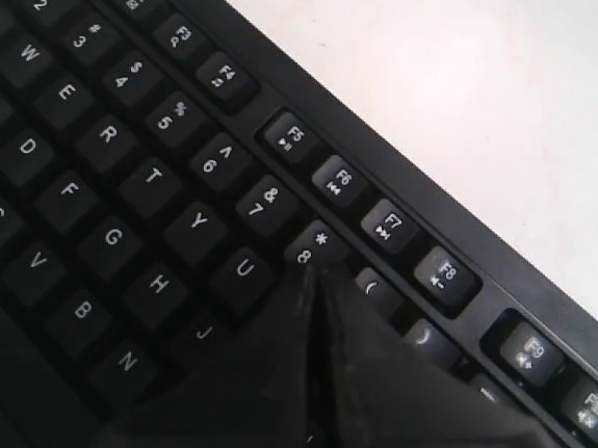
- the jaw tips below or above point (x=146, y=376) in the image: above
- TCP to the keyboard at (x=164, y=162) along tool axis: 4.3 centimetres
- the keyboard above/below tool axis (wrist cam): up by 2.7 centimetres
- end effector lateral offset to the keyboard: left by 4.3 centimetres
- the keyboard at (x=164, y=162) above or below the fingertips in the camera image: above
